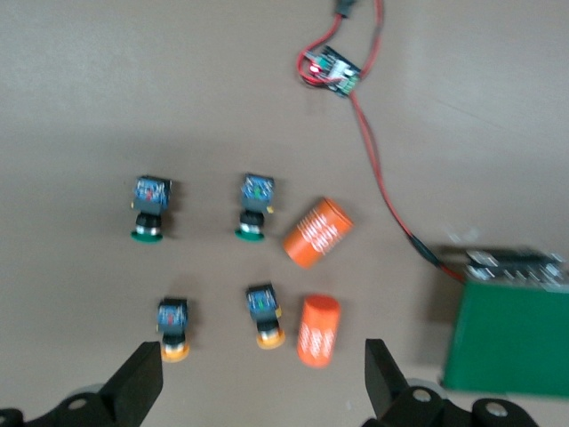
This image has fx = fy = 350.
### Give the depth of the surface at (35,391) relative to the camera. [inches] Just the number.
20.5

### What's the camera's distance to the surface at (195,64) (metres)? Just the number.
0.385

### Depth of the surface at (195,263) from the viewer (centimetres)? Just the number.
45.9

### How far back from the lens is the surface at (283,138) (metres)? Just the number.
0.408

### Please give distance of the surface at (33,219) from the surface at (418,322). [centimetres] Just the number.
53.2

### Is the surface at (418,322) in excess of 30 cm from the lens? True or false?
True.

